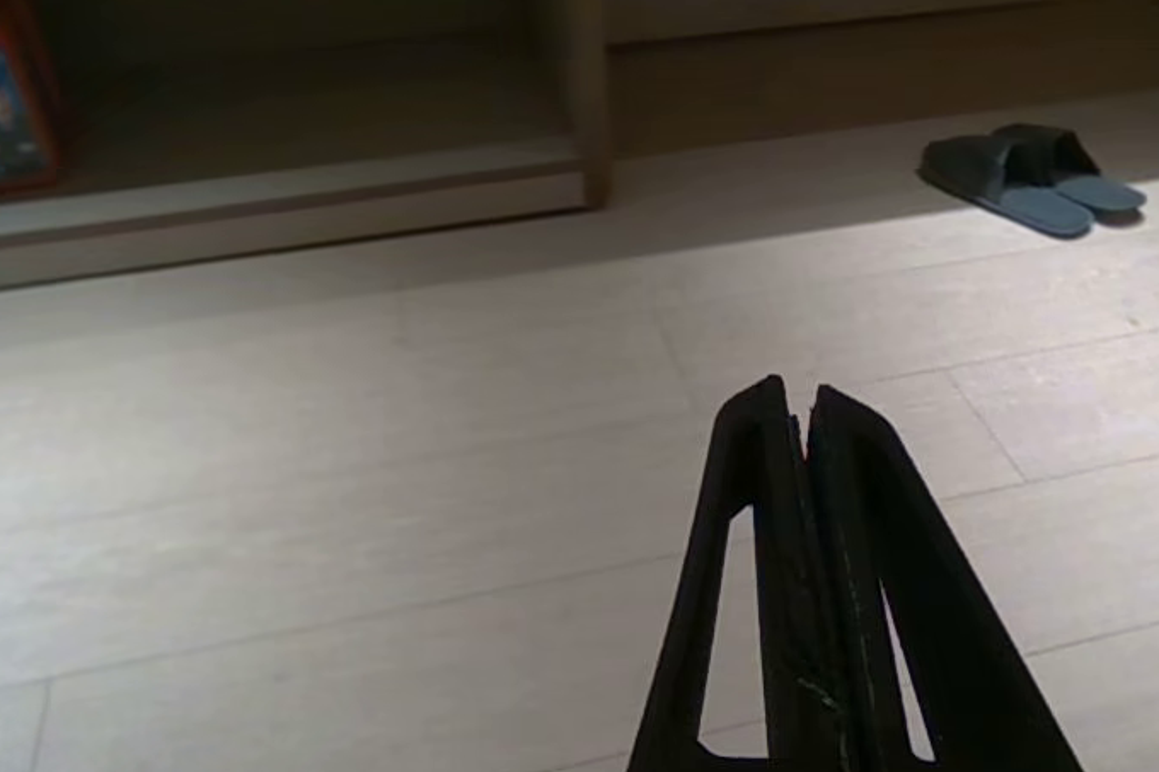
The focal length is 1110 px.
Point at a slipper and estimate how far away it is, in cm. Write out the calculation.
Position in the image: (979, 167)
Endpoints: (928, 145), (1092, 212)
Apparent size = √((1092 − 928)² + (212 − 145)²) = 177 px
True size ≈ 25.0 cm
Depth = focal length × true size ÷ apparent size = 1110 × 25.0 ÷ 177 = 156.8 cm
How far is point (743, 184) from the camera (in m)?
1.54
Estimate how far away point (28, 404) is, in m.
1.17
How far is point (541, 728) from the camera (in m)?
0.88
